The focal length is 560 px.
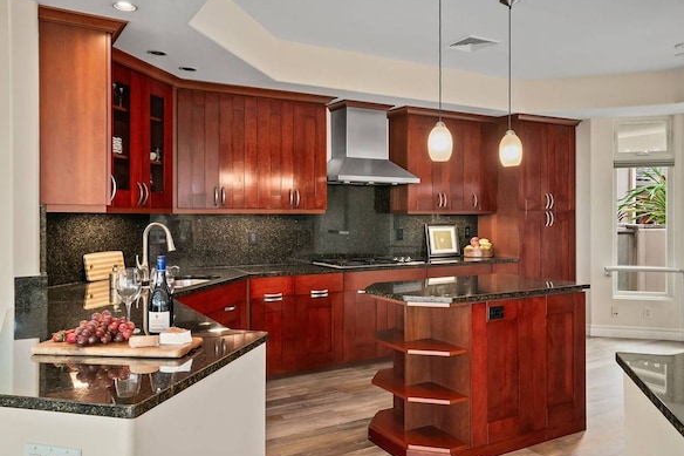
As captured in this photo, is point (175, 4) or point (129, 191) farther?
point (129, 191)

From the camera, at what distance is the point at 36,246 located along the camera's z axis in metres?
2.92

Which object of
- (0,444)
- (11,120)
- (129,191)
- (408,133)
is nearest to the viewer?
(0,444)

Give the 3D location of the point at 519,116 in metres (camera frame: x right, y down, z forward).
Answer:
(1.84, -1.15, 5.78)

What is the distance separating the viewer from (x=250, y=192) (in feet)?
15.3

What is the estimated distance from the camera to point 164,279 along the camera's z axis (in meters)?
2.03

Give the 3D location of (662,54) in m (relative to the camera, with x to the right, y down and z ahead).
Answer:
(2.75, -1.49, 4.82)

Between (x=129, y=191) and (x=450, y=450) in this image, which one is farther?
(x=129, y=191)

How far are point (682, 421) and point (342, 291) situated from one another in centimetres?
376

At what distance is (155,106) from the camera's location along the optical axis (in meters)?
4.07

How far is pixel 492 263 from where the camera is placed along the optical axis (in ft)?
18.5

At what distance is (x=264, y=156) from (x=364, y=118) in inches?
44.0

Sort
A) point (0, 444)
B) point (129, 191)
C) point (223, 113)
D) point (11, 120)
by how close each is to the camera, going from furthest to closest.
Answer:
point (223, 113)
point (129, 191)
point (11, 120)
point (0, 444)

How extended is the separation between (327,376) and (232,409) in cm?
293

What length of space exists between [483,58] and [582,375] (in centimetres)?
277

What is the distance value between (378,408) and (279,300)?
46.9 inches

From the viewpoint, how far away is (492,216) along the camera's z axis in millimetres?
6204

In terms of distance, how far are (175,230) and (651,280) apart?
5.14m

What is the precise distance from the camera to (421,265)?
203 inches

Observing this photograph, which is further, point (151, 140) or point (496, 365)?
point (151, 140)

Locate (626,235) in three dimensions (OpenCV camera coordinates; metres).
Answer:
(3.24, 0.08, 6.36)

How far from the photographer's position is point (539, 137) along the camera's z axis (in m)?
6.03

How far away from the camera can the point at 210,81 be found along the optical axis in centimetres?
435
